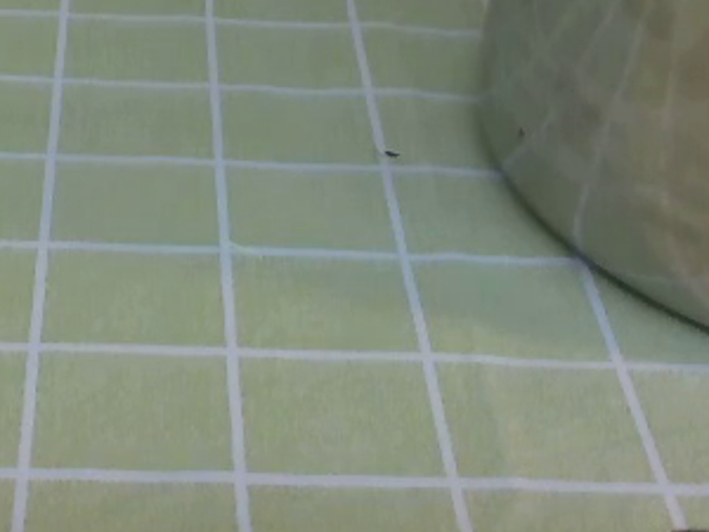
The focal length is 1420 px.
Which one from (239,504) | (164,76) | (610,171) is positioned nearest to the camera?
(239,504)

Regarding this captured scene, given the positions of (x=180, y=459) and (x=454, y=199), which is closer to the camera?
(x=180, y=459)

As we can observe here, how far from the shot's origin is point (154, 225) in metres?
0.398

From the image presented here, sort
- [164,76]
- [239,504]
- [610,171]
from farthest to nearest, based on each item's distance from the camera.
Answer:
[164,76] > [610,171] > [239,504]

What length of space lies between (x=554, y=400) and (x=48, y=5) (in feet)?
0.763

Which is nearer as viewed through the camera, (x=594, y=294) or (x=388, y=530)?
(x=388, y=530)

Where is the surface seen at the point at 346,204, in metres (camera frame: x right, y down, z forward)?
(-0.002, -0.018, 0.418)

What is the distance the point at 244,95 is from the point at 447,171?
71mm

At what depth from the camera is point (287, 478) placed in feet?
1.088

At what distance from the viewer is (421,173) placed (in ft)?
1.429

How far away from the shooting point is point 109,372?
1.149ft

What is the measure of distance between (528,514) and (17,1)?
0.863 ft

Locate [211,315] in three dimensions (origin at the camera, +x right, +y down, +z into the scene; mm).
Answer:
(-37, 13, 372)

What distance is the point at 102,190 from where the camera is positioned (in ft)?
1.341

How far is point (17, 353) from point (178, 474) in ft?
0.184

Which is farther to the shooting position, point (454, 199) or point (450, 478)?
point (454, 199)

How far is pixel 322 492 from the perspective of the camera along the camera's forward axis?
0.329 m

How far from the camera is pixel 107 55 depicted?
466mm

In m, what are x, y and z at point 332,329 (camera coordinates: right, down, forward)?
(-0.006, 0.017, 0.374)

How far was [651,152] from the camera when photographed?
1.209 feet

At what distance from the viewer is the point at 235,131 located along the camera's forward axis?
0.441m

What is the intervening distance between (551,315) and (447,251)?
36 millimetres

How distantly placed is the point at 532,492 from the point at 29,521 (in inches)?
4.59
